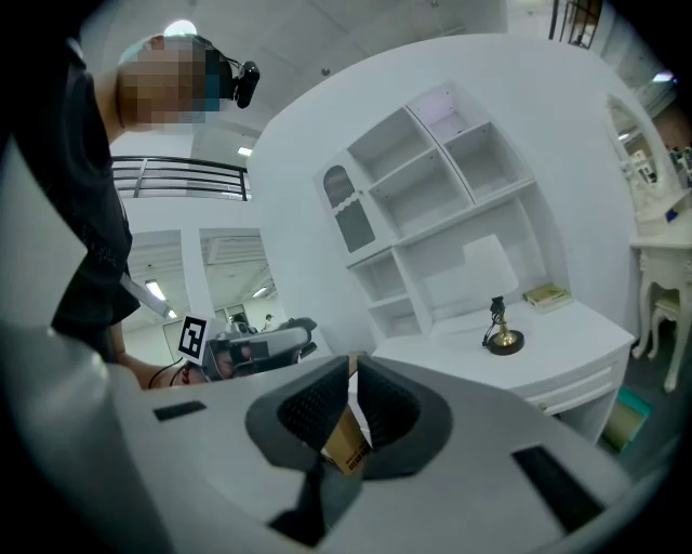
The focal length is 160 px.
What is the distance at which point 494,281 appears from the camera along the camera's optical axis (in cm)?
37.5

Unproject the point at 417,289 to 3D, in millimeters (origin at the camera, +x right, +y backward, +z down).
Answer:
(370, -825, 72)

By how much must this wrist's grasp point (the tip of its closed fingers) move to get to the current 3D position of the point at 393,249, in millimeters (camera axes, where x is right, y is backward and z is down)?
(223, -655, -180)

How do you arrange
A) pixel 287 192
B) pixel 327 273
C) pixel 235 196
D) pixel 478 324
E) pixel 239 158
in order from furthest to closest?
1. pixel 239 158
2. pixel 235 196
3. pixel 287 192
4. pixel 327 273
5. pixel 478 324

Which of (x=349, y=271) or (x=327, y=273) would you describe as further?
(x=327, y=273)

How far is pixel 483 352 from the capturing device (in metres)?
0.446

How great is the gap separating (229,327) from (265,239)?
1984 mm

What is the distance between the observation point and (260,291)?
4278 millimetres

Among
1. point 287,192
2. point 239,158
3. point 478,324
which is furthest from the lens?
point 239,158

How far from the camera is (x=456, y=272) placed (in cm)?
80.9

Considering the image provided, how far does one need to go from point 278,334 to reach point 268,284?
174.46 inches

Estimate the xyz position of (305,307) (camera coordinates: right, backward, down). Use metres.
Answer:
(-0.426, -1.595, 0.321)

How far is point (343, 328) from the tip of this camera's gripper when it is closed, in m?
1.284

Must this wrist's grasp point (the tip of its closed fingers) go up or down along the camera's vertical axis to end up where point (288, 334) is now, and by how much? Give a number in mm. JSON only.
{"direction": "down", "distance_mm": 22}

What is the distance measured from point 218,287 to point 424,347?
4818 mm

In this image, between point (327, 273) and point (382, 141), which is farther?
point (327, 273)

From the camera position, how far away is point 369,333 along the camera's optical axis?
3.898ft

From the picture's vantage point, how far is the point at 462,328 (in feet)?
2.202

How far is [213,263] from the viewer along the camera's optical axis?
2.472m

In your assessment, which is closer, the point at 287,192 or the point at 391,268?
the point at 391,268

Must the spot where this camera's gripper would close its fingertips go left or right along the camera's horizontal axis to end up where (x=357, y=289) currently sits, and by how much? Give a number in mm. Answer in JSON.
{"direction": "right", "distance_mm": 60}

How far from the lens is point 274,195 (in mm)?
1714

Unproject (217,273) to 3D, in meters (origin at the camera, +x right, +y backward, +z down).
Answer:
(-2.824, -3.006, -0.059)

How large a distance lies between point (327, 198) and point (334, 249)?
0.437 meters

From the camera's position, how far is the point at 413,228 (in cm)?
90.5

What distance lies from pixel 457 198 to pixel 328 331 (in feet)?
4.595

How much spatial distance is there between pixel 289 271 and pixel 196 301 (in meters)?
0.994
